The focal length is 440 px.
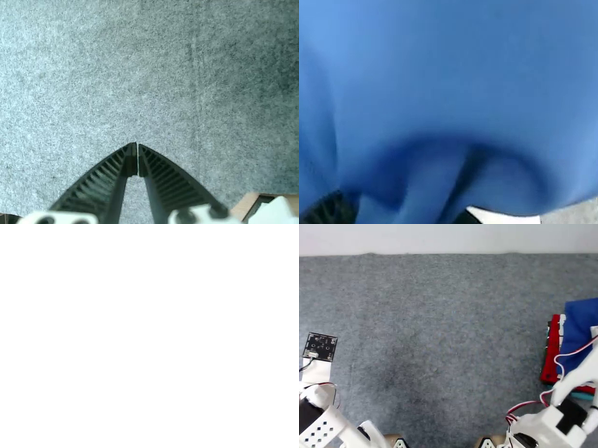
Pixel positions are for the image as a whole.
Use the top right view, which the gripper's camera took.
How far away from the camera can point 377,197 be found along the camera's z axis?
0.399 feet

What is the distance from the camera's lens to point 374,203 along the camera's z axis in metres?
0.12

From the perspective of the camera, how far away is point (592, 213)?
321mm

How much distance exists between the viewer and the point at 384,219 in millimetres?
120

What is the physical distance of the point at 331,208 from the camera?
0.12m

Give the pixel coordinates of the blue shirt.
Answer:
(429,79)

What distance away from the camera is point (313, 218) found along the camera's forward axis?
0.11 meters
